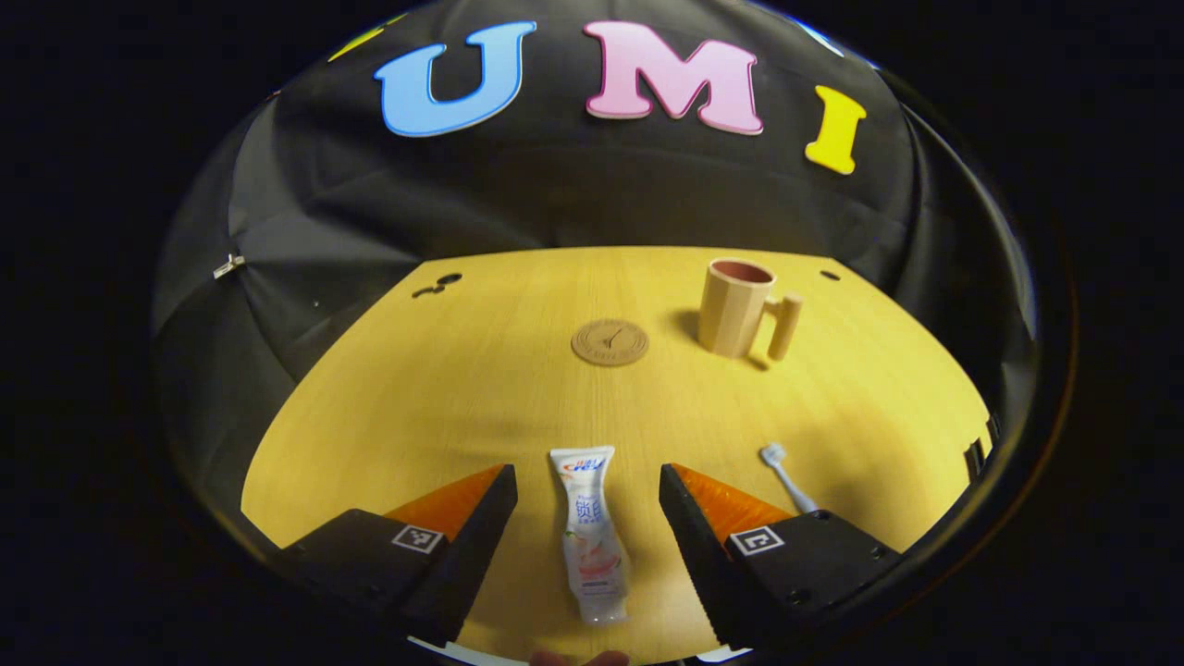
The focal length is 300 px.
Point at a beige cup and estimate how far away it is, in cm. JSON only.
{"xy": [735, 305], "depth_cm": 28.4}
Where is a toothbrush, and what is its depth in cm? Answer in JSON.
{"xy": [786, 475], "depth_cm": 18.4}
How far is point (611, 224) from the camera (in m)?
0.584
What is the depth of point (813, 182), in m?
0.458
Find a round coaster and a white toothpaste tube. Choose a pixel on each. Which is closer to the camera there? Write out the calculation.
Round coaster: pixel (610, 340), depth ≈ 36.0 cm
White toothpaste tube: pixel (590, 536), depth ≈ 15.6 cm
Compare the depths: 15.6 < 36.0
Closer: white toothpaste tube
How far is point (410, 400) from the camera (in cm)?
28.1
